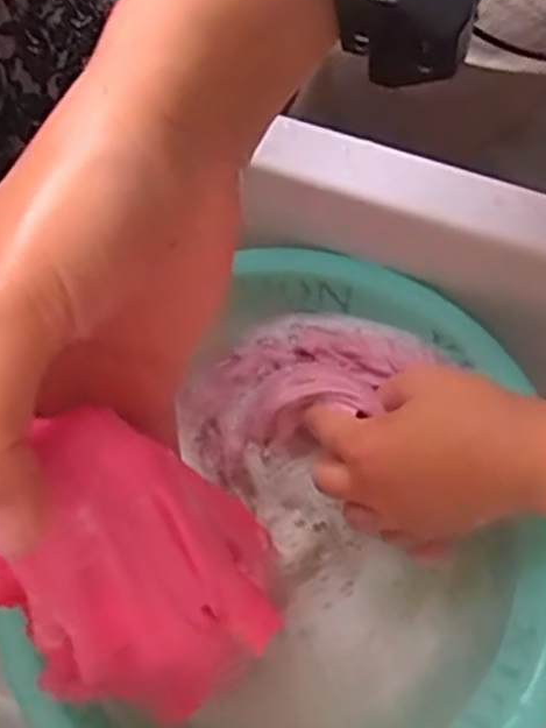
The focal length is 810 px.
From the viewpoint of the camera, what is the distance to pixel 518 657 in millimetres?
441

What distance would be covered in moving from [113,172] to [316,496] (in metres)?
0.36

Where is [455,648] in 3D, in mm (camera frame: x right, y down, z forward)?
(110, 170, 516)

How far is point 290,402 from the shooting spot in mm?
494

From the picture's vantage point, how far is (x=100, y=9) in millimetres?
446

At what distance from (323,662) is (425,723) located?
0.07m

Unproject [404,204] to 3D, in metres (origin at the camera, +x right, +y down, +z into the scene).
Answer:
(0.074, -0.091, 0.455)

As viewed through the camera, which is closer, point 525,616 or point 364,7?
point 364,7

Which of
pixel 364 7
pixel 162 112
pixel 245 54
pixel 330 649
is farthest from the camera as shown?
pixel 330 649

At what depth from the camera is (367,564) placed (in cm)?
53.0

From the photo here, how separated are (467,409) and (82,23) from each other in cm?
29.5

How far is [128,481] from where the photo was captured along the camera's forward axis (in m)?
0.23

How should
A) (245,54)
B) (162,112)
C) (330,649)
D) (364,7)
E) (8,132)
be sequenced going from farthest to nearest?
1. (330,649)
2. (8,132)
3. (364,7)
4. (245,54)
5. (162,112)

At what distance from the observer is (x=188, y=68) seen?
216mm

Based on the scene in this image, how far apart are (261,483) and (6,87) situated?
285mm

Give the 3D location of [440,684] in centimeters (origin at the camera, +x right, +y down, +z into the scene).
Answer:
(9.8, 18.6, 50.3)

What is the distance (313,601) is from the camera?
0.52 metres

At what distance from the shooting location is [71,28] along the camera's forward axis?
17.19 inches

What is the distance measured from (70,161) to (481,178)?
29.6 cm

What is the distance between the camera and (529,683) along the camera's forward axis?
42.8cm

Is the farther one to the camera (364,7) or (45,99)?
(45,99)

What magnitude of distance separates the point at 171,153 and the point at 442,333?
30.6 centimetres

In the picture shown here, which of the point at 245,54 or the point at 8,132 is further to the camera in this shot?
the point at 8,132
